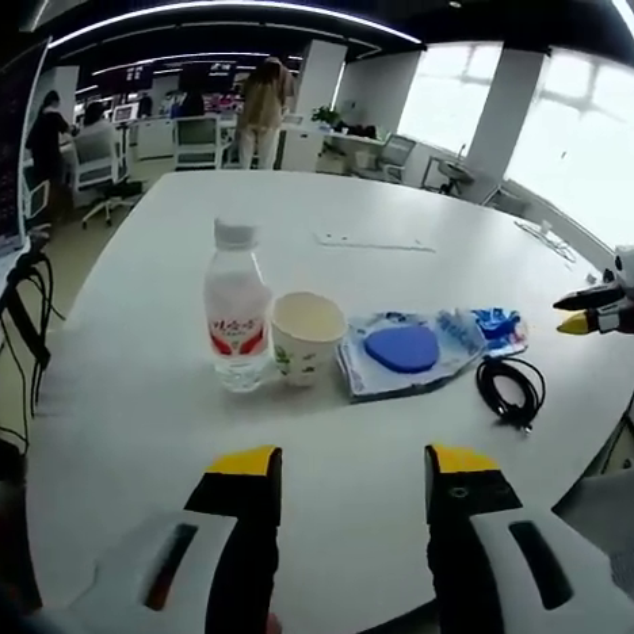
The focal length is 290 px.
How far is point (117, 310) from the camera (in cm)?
29.7
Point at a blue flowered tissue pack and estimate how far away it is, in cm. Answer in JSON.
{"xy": [495, 325], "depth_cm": 42.8}
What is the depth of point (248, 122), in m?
2.016
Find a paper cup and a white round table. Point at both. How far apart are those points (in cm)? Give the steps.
Paper cup: at (306, 339), depth ≈ 24.4 cm
White round table: at (156, 407), depth ≈ 22.9 cm
Offset across the image ≈ 17.2 cm
Depth offset = 24.4 − 22.9 = 1.5 cm
Distance = √(offset across the image² + depth offset²) = √(17.2² + 1.5²) = 17.3 cm
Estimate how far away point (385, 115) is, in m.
4.025
